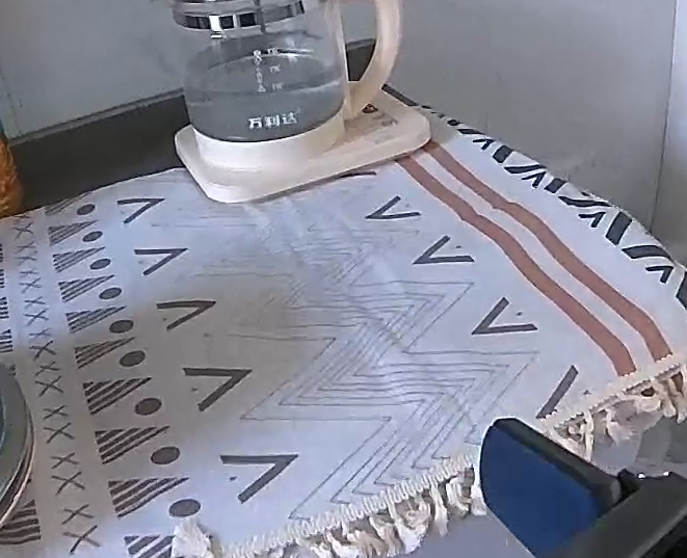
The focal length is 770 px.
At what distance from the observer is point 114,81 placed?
78.1 cm

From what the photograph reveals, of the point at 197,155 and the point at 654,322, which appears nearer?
the point at 654,322

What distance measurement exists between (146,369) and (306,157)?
0.868 feet

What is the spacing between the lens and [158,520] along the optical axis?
42.0 cm

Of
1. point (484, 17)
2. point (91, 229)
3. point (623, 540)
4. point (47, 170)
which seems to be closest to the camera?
point (623, 540)

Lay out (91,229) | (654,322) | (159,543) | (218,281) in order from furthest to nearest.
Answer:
(91,229) → (218,281) → (654,322) → (159,543)

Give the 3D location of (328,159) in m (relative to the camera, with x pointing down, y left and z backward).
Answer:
(-0.108, 0.012, -0.700)

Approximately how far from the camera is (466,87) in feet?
3.291

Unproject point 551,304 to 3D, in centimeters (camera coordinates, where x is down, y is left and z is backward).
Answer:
(2.0, -15.2, -55.1)

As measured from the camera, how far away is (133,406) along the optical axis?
0.496 metres

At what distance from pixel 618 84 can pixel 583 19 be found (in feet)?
0.483

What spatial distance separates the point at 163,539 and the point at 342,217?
1.106 feet

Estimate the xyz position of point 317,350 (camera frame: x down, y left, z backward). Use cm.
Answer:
(4.9, 1.7, -53.1)

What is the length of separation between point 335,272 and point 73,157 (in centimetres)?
34.5

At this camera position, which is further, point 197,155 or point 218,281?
point 197,155

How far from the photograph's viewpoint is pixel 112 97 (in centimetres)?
79.0

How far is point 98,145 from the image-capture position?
0.777m

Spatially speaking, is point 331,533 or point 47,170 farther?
point 47,170

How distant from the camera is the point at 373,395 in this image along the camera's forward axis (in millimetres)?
495

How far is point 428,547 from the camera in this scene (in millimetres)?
494

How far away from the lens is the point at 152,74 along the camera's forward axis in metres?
0.798

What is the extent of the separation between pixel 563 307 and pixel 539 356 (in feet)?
0.183

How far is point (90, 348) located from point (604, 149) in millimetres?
926
